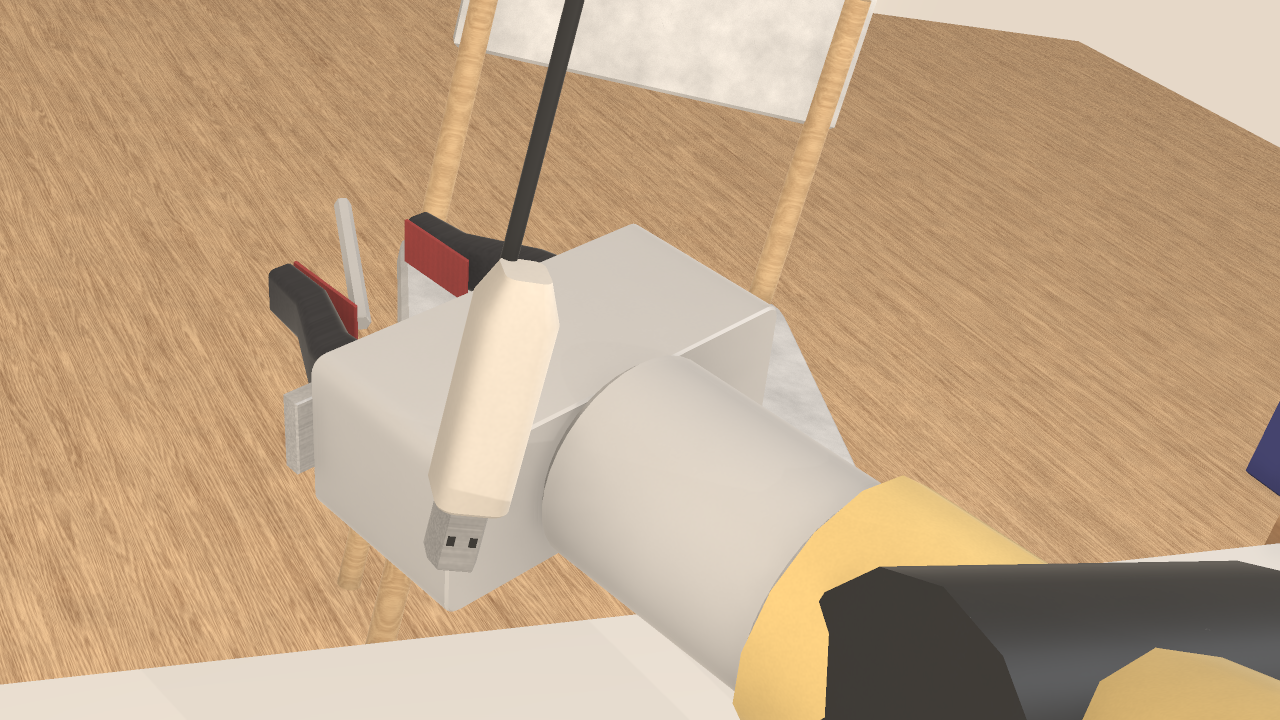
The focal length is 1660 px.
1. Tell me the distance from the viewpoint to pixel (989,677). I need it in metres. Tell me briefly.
Estimated at 0.309 metres.
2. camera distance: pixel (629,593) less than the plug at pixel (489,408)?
No
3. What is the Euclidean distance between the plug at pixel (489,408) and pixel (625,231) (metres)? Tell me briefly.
About 0.243 metres apart.
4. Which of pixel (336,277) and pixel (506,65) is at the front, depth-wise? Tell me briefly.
That's pixel (336,277).
